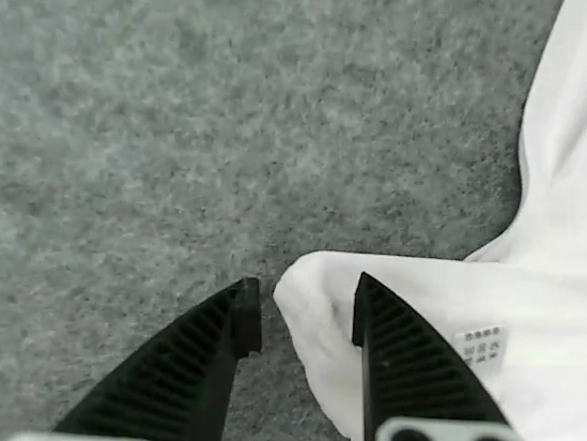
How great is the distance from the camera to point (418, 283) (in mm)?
154

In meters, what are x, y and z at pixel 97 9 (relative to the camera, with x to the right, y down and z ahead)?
(-0.052, -0.056, 0.129)

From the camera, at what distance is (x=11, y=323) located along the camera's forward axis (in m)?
0.145

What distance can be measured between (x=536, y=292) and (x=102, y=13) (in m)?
0.158

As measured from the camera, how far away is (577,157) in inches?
6.63

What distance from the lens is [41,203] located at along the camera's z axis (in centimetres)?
13.8

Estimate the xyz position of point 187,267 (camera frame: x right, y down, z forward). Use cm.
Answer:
(-3.4, 1.5, 15.3)

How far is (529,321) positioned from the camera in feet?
0.537

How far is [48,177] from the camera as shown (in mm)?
137

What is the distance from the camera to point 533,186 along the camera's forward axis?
16.8 centimetres

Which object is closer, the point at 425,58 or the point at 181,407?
the point at 181,407

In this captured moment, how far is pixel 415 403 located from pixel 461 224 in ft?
0.312

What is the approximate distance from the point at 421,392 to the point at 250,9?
109 mm

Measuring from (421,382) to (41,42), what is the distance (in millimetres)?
125

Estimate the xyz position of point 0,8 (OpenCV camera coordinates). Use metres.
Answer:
(-0.075, -0.055, 0.124)

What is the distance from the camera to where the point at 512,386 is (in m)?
0.166

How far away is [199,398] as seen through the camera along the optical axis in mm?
92

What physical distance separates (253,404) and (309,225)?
66 mm

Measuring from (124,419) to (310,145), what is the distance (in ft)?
0.313
